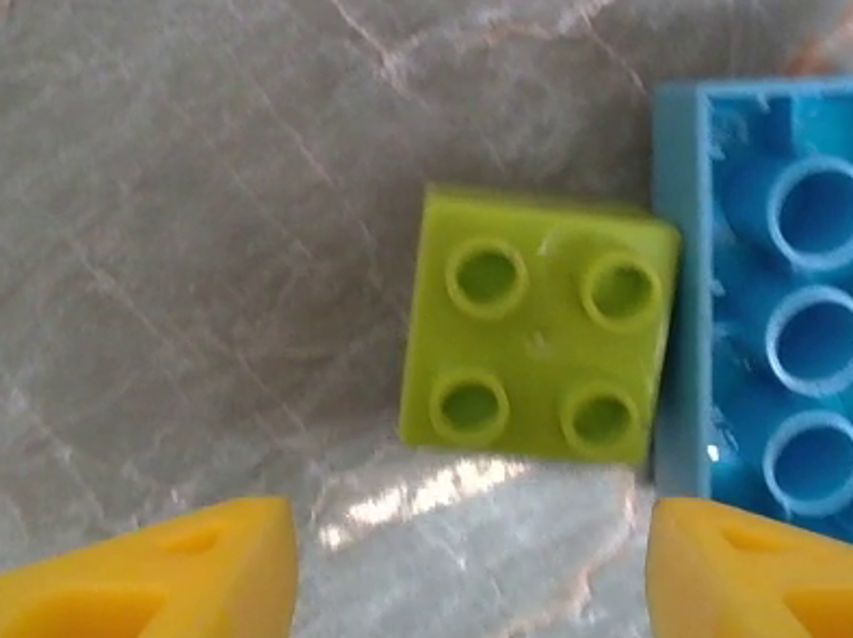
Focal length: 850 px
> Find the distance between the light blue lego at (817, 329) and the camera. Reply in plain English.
From where the picture was taken, the light blue lego at (817, 329) is about 11cm away.
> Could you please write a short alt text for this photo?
Two toy building bricks rest on a grey marbled surface in front of a pair of yellow gripper fingers.
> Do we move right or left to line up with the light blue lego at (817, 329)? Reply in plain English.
Aligning the TCP with the light blue lego at (817, 329) requires a shift to the right.
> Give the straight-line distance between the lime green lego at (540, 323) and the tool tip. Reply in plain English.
Measured at the fingertips, my distance to the lime green lego at (540, 323) is 3cm.
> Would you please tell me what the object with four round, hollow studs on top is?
A green toy building brick
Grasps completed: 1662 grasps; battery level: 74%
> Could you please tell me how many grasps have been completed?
1662 grasps
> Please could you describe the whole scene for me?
A lime green toy brick sits studs-up beside a blue brick that is turned over to show its hollow tubes. Both lie on a grey, marble-patterned surface with pale veins and a bright reflection. Two yellow gripper fingers reach in from the bottom corners.
